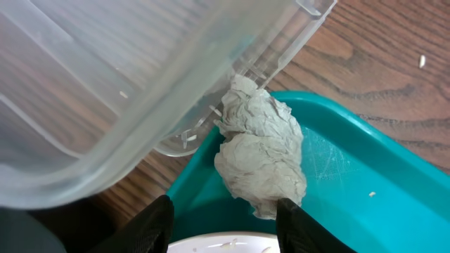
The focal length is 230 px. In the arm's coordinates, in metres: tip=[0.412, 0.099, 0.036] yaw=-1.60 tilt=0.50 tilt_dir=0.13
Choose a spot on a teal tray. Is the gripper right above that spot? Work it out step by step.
Teal tray: pixel (356, 164)
Going straight down, the gripper lands at: (229, 187)
Offset right in the image ≈ 0.072 m
Offset up in the image ≈ 0.015 m
Image right, in the arm's axes = (cos(yaw), sin(yaw)) = (cos(-1.60), sin(-1.60)) = (-0.029, -1.000)
Image up, in the arm's axes = (-sin(yaw), cos(yaw)) = (1.000, -0.029)
Move = offset right * image right + offset up * image up = 0.072 * (-0.029, -1.000) + 0.015 * (1.000, -0.029) = (0.013, -0.072) m
Target = tip + move = (0.412, 0.099) + (0.013, -0.072) = (0.425, 0.027) m
Distance to move = sqrt(0.013^2 + (-0.072)^2) = 0.073 m
Lined up (within 0.02 m)? 0.073 >= 0.02, so no
